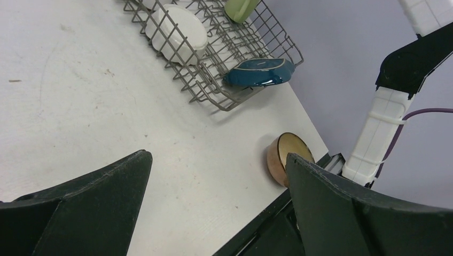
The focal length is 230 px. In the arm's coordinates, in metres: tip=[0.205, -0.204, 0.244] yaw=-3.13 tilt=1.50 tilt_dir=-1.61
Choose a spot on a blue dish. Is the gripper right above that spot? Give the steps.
Blue dish: pixel (258, 72)
Spot straight below the gripper: (114, 222)
Error right in the image ≈ 0.199 m
Error up in the image ≈ 0.338 m
Image right, in the arm's axes = (cos(yaw), sin(yaw)) = (cos(-3.13), sin(-3.13)) = (-1.000, -0.012)
Image up, in the arm's axes = (-sin(yaw), cos(yaw)) = (0.012, -1.000)
Move = error right × image right + error up × image up = 0.199 × (-1.000, -0.012) + 0.338 × (0.012, -1.000) = (-0.195, -0.340) m
Target = tip + move = (0.205, -0.204) + (-0.195, -0.340) = (0.010, -0.544) m
Length of the move = √((-0.195)² + (-0.340)²) = 0.392 m
Lined up (within 0.02 m)? 0.392 ≥ 0.02, so no
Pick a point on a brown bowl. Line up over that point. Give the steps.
Brown bowl: pixel (288, 143)
Spot straight below the gripper: (114, 222)
Error right in the image ≈ 0.330 m
Error up in the image ≈ 0.218 m
Image right, in the arm's axes = (cos(yaw), sin(yaw)) = (cos(-3.13), sin(-3.13)) = (-1.000, -0.012)
Image up, in the arm's axes = (-sin(yaw), cos(yaw)) = (0.012, -1.000)
Move = error right × image right + error up × image up = 0.330 × (-1.000, -0.012) + 0.218 × (0.012, -1.000) = (-0.327, -0.222) m
Target = tip + move = (0.205, -0.204) + (-0.327, -0.222) = (-0.122, -0.426) m
Length of the move = √((-0.327)² + (-0.222)²) = 0.395 m
Lined up before the move (within 0.02 m)? 0.395 ≥ 0.02, so no
